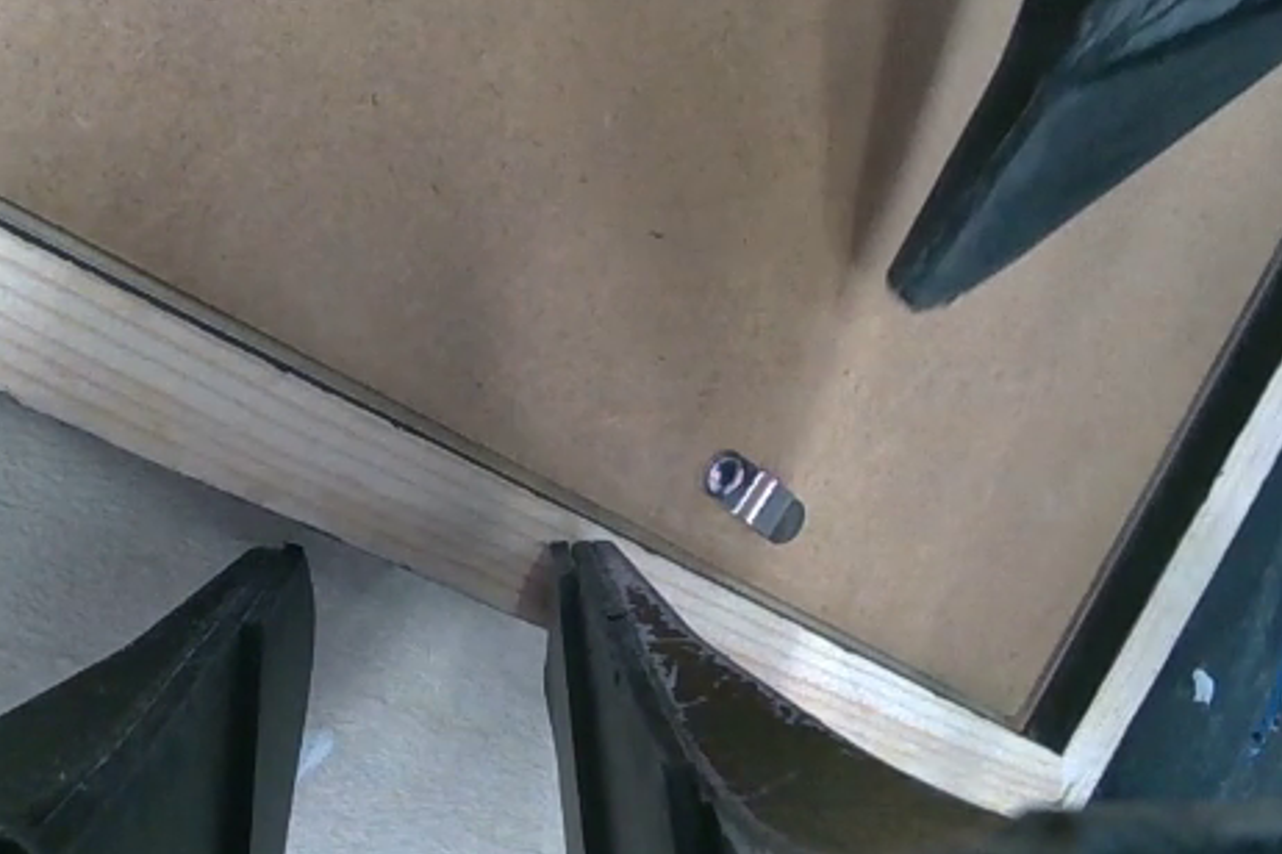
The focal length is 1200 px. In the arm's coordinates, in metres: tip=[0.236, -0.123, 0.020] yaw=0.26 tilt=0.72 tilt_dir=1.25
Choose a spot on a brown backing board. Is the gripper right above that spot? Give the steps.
Brown backing board: at (431, 6)
Where the gripper would land: (432, 573)
Gap right in the image ≈ 0.001 m
Gap up in the image ≈ 0.067 m
Image right, in the arm's axes = (cos(yaw), sin(yaw)) = (cos(0.26), sin(0.26)) = (0.966, 0.257)
Image up, in the arm's axes = (-sin(yaw), cos(yaw)) = (-0.257, 0.966)
Move = gap right × image right + gap up × image up = 0.001 × (0.966, 0.257) + 0.067 × (-0.257, 0.966) = (-0.016, 0.065) m
New position = tip + move = (0.236, -0.123) + (-0.016, 0.065) = (0.220, -0.058) m
Length of the move = √((-0.016)² + 0.065²) = 0.067 m
Lined up (within 0.02 m)? 0.067 ≥ 0.02, so no
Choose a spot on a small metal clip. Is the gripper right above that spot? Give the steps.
Small metal clip: at (742, 486)
Where the gripper would land: (432, 573)
Gap right in the image ≈ 0.051 m
Gap up in the image ≈ 0.002 m
Image right, in the arm's axes = (cos(yaw), sin(yaw)) = (cos(0.26), sin(0.26)) = (0.966, 0.257)
Image up, in the arm's axes = (-sin(yaw), cos(yaw)) = (-0.257, 0.966)
Move = gap right × image right + gap up × image up = 0.051 × (0.966, 0.257) + 0.002 × (-0.257, 0.966) = (0.049, 0.015) m
New position = tip + move = (0.236, -0.123) + (0.049, 0.015) = (0.285, -0.108) m
Length of the move = √(0.049² + 0.015²) = 0.051 m
Lined up (within 0.02 m)? 0.051 ≥ 0.02, so no
